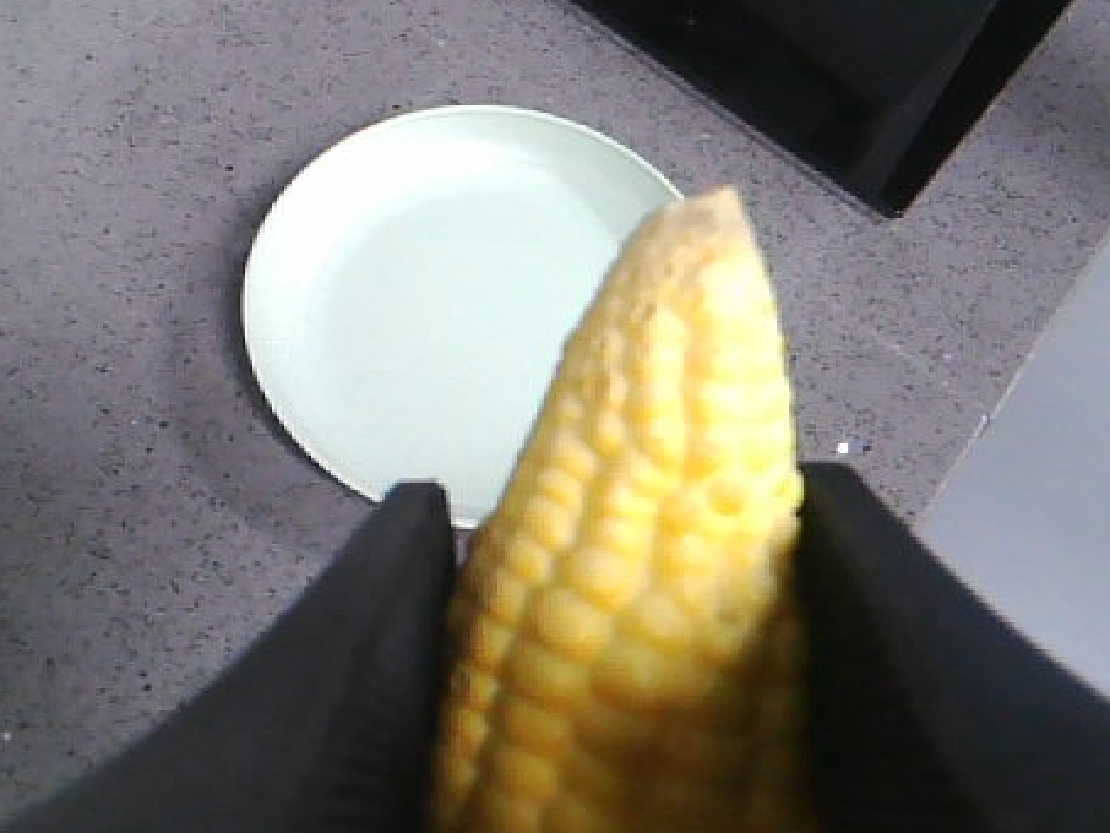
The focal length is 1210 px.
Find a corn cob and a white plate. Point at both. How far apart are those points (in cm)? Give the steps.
Corn cob: at (621, 748), depth ≈ 9.8 cm
White plate: at (425, 270), depth ≈ 51.5 cm
Offset across the image ≈ 8.9 cm
Depth offset = 51.5 - 9.8 = 41.7 cm
Straight-line distance = sqrt(offset across the image^2 + depth offset^2) = sqrt(8.9^2 + 41.7^2) = 42.6 cm
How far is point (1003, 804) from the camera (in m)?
0.068
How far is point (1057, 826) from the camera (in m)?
0.065
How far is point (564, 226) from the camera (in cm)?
54.1
